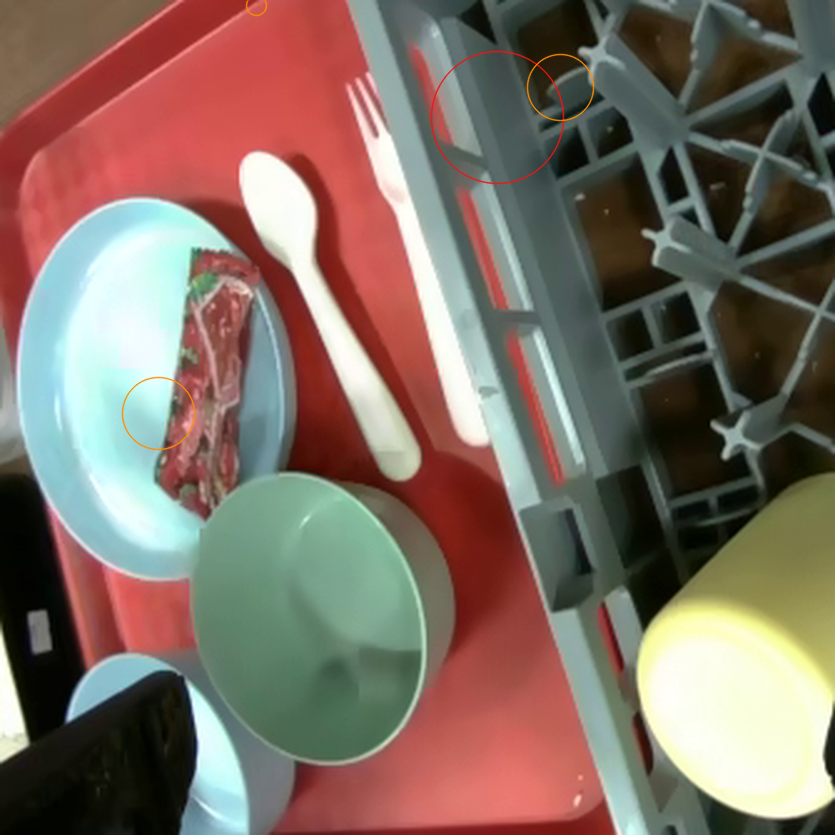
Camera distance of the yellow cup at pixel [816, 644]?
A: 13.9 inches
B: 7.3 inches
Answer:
B: 7.3 inches
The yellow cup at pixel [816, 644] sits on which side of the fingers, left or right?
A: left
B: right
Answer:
B: right
